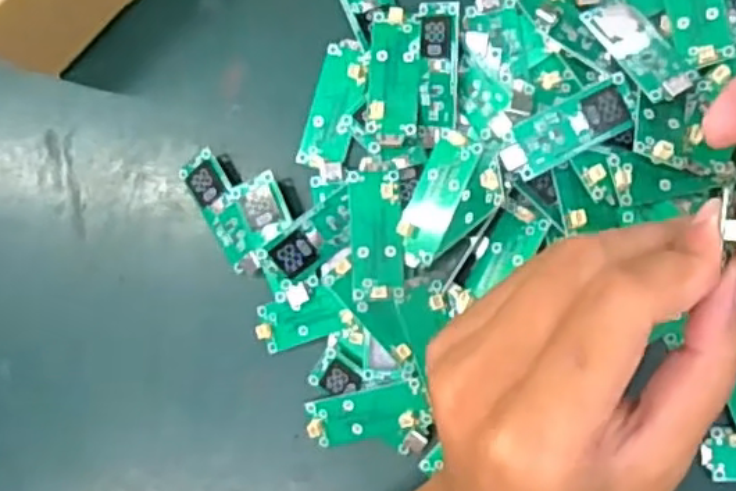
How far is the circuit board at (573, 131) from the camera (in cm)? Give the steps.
Endpoints: (501, 163), (625, 99)
Actual size ≈ 4.9 cm
Size in pixels = √((625 - 501)² + (163 - 99)²) = 140 px
Focal length ≈ 800 px
Distance from the camera = focal length · actual size / size in pixels = 800 · 4.9 / 140 = 28.0 cm
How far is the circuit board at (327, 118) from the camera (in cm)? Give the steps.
Endpoints: (355, 42), (320, 177)
Actual size ≈ 5.3 cm
Size in pixels = √((355 - 320)² + (177 - 42)²) = 139 px
Distance from the camera = focal length · actual size / size in pixels = 800 · 5.3 / 139 = 30.5 cm
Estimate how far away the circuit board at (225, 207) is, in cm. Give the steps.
Endpoints: (196, 153), (253, 251)
Actual size ≈ 4.4 cm
Size in pixels = √((253 - 196)² + (251 - 153)²) = 113 px
Distance from the camera = focal length · actual size / size in pixels = 800 · 4.4 / 113 = 31.2 cm
